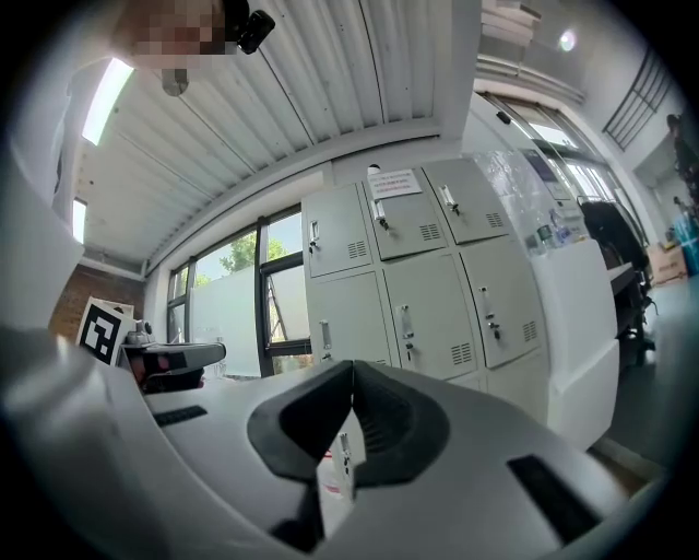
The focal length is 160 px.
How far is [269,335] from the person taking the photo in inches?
61.62

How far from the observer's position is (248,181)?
155.3 cm

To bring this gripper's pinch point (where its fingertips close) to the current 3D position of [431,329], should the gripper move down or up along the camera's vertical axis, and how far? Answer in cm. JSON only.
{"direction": "down", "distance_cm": 11.4}

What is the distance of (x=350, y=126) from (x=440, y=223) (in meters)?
1.52

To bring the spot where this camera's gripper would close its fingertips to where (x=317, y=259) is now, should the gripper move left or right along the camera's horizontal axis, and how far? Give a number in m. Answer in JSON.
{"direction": "left", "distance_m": 0.137}

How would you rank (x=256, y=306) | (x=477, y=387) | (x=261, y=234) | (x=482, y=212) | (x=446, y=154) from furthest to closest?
1. (x=261, y=234)
2. (x=256, y=306)
3. (x=446, y=154)
4. (x=482, y=212)
5. (x=477, y=387)

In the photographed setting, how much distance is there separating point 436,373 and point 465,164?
92.0 centimetres

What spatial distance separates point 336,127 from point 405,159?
74.3 centimetres

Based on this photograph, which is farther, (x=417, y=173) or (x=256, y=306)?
(x=256, y=306)

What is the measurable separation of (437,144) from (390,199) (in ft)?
4.24

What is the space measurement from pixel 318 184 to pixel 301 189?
0.620 feet

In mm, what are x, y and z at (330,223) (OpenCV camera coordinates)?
(-94, -248, 708)

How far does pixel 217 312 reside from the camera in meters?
1.87

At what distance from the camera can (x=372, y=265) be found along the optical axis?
615mm

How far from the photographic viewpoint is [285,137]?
126.2 cm

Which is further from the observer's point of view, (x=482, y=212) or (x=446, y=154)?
(x=446, y=154)

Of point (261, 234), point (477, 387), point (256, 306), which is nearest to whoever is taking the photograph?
point (477, 387)

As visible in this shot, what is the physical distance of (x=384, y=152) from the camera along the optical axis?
1339 mm

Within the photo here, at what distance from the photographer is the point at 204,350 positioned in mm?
158

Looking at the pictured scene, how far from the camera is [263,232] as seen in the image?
1.82 metres

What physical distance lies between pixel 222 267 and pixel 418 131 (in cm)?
292.4

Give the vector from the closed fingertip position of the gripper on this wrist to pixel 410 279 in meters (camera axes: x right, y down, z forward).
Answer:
(0.213, -0.053, 0.456)

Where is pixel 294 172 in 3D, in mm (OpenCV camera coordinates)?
(-591, -1110, 1483)

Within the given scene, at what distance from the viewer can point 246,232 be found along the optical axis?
6.430ft

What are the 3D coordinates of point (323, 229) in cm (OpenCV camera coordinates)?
(-12.3, -22.4, 70.9)

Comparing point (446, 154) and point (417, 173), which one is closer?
point (417, 173)

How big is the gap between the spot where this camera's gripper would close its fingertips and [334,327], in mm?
508
